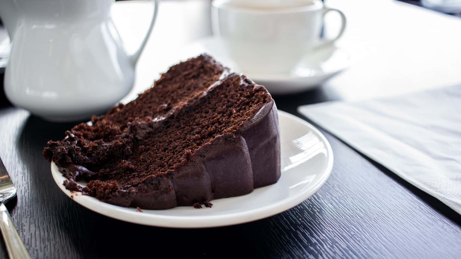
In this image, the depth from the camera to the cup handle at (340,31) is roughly 19 inches.
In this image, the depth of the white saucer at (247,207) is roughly 11 inches.
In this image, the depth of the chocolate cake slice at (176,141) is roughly 13 inches.
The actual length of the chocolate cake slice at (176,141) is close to 5 inches.
